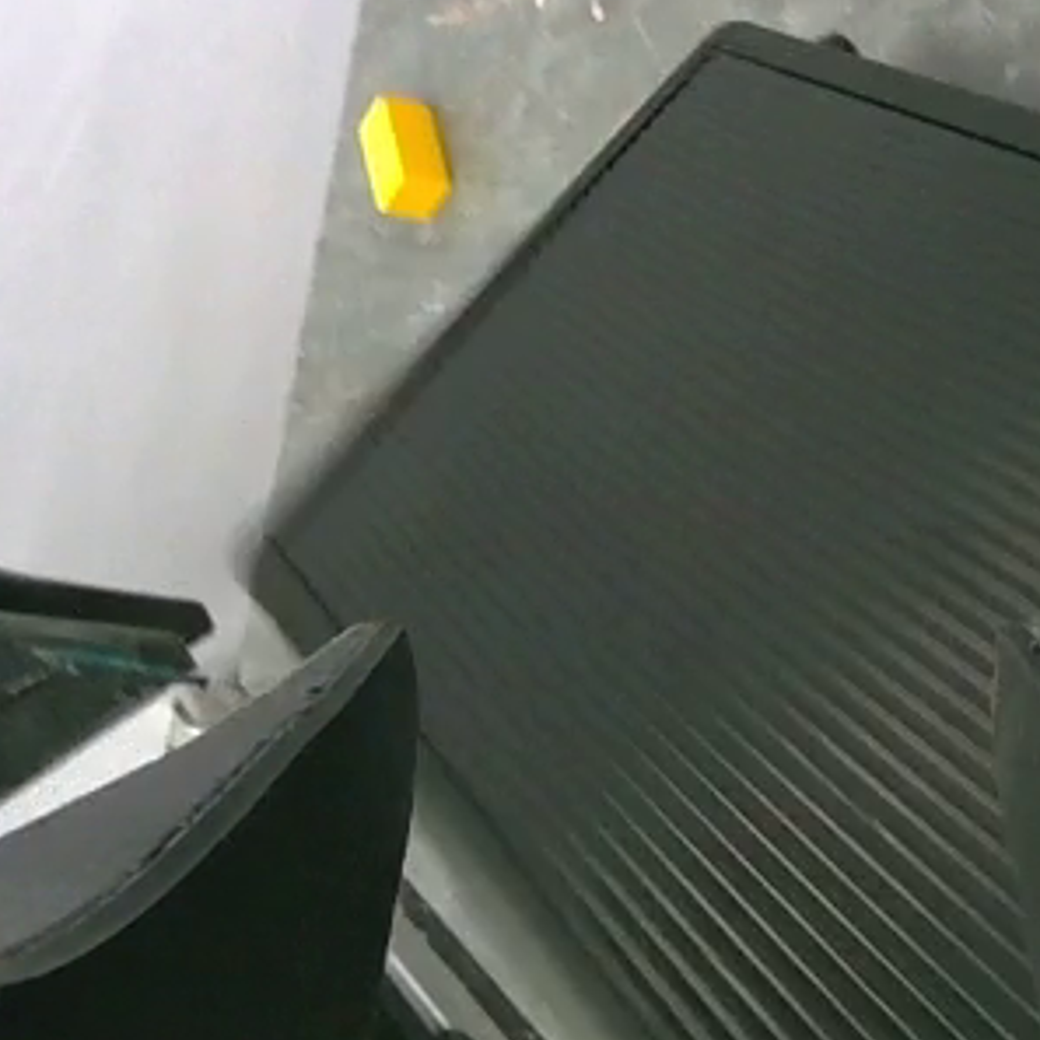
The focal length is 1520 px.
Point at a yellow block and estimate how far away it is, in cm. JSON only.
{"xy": [400, 120], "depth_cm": 68.0}
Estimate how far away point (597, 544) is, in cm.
34.6
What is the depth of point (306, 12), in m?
0.83
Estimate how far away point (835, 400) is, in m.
0.32
